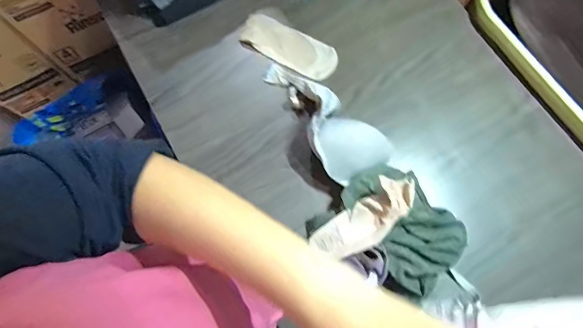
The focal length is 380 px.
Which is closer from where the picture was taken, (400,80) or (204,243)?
(204,243)

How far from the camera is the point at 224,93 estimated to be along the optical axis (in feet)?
2.259

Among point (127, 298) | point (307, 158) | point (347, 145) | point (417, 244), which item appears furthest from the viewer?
point (307, 158)

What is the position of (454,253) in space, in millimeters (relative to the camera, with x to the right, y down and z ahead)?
(224, 122, 530)

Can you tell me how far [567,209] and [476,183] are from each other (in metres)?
0.144

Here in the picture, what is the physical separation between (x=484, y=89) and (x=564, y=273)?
319 mm

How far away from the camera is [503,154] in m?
0.654

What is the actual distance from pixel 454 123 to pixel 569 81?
212mm

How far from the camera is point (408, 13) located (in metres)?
0.734

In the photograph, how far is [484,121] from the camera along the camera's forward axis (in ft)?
2.187

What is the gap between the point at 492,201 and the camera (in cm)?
63.3

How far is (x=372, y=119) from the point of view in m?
0.677

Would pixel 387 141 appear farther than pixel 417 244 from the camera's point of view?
Yes

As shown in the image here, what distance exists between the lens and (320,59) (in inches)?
27.92

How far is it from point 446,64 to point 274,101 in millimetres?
319

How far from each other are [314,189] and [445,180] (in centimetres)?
22.0

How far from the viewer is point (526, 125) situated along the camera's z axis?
2.171ft

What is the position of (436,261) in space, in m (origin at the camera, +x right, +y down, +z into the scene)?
(0.202, 0.135, 0.534)

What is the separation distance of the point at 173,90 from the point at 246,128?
152 mm

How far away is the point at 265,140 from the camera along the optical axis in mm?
664

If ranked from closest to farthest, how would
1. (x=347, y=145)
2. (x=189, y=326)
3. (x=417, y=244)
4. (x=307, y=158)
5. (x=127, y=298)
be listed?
(x=127, y=298), (x=189, y=326), (x=417, y=244), (x=347, y=145), (x=307, y=158)

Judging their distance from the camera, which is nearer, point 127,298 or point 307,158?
point 127,298

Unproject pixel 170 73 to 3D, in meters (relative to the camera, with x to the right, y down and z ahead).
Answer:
(-0.221, -0.164, 0.703)
